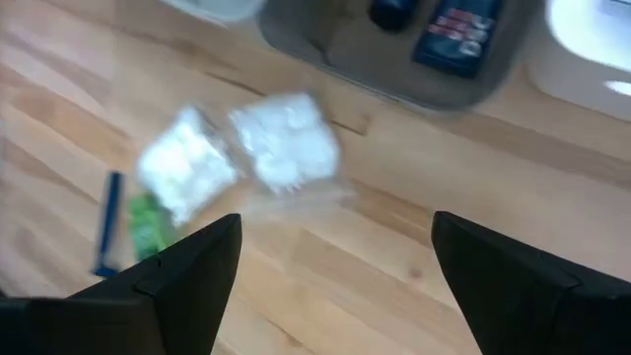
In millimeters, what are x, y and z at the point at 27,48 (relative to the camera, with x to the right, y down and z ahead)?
(-370, -164, 411)

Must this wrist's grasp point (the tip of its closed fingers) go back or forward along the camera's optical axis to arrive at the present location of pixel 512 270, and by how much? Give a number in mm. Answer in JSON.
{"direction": "back", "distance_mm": 33}

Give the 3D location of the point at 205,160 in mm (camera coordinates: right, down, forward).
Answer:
(-95, -14, 281)

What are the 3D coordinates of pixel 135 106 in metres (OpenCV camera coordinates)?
(-0.189, -0.073, 0.338)

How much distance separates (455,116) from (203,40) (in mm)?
237

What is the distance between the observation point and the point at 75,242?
372 mm

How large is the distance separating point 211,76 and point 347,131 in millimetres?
144

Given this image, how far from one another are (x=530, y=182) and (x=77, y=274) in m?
0.46

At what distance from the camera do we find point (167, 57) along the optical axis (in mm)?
322

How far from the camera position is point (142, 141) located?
0.33 m

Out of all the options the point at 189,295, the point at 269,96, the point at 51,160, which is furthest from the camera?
the point at 51,160

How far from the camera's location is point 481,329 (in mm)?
89

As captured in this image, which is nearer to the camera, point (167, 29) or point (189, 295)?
point (189, 295)

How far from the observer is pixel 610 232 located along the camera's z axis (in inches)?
7.49

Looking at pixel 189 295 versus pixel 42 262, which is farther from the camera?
pixel 42 262

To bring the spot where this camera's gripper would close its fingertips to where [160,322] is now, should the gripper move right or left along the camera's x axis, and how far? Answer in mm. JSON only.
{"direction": "left", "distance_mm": 40}

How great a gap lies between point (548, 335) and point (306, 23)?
0.23 m

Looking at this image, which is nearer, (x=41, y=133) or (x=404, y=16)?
(x=404, y=16)

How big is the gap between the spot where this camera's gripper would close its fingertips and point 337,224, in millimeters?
147

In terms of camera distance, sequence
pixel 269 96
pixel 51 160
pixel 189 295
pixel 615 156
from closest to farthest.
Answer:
pixel 189 295, pixel 615 156, pixel 269 96, pixel 51 160

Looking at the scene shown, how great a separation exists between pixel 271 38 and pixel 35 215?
1.354ft

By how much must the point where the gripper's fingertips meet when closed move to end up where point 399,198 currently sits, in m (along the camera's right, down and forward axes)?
(0.052, -0.002, 0.127)

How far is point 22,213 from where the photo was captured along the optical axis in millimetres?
412

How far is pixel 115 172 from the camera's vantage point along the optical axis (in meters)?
0.35

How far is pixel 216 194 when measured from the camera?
29.8cm

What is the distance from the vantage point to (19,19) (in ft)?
1.37

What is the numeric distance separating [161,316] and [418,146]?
206mm
